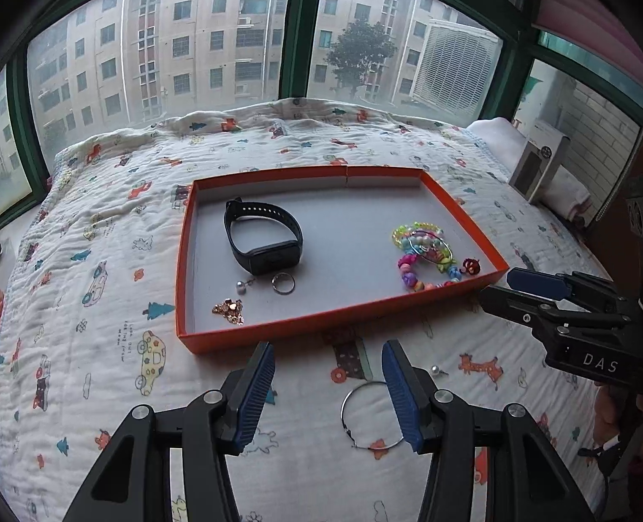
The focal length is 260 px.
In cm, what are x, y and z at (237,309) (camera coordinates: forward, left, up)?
(19.1, 6.5, -3.7)

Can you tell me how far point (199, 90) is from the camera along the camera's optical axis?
0.385 metres

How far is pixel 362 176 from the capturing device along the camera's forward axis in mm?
319

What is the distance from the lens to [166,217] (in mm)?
254

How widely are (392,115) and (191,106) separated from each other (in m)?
0.446

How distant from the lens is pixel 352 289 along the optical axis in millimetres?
216

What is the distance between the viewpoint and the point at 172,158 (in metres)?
0.337

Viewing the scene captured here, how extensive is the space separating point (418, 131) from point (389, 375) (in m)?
0.596

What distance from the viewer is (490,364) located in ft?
0.577

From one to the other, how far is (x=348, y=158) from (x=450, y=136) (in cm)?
36.0

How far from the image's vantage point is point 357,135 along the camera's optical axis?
449mm

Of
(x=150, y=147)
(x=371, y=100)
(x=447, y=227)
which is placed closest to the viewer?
(x=447, y=227)

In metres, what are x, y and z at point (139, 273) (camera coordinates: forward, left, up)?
(0.203, 0.173, -0.009)

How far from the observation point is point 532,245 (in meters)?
0.307

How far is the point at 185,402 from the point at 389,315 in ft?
0.553

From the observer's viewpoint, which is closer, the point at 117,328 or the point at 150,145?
the point at 117,328

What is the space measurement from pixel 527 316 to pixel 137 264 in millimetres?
315

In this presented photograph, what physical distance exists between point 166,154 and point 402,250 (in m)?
0.382

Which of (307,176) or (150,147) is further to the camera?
(150,147)

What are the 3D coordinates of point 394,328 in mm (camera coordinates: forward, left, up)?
(195, -58, -53)

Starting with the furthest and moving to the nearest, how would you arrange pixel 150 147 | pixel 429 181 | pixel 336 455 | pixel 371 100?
pixel 371 100
pixel 150 147
pixel 429 181
pixel 336 455

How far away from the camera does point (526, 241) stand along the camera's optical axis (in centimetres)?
31.1
